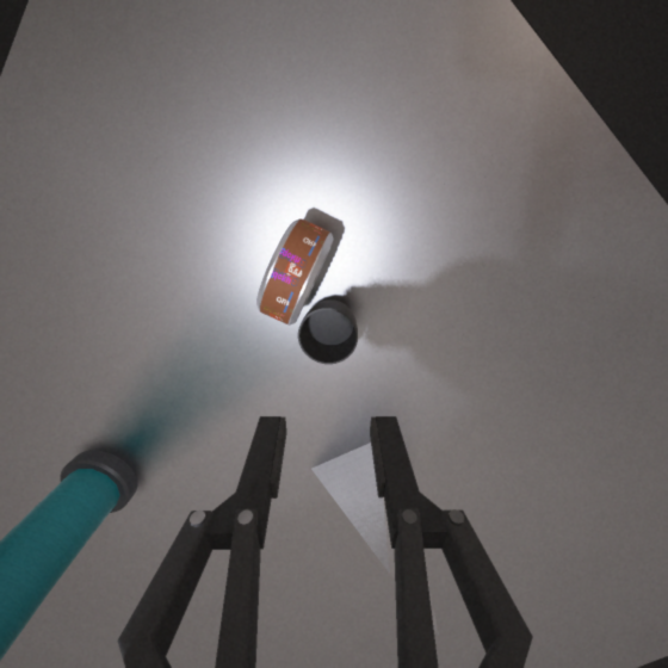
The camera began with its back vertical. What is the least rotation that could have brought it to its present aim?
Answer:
68 degrees.
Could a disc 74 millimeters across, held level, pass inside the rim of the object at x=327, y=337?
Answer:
Nope.
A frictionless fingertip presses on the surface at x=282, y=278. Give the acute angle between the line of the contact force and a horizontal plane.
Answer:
86 degrees.
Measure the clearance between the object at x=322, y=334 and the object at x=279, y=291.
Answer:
4 millimeters.
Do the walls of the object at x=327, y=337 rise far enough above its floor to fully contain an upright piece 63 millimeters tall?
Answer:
Nope.
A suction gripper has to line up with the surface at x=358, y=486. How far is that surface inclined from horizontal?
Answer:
90 degrees.
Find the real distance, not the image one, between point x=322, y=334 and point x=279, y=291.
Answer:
106 millimeters.
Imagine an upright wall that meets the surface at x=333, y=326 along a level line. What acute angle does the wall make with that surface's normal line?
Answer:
0 degrees.
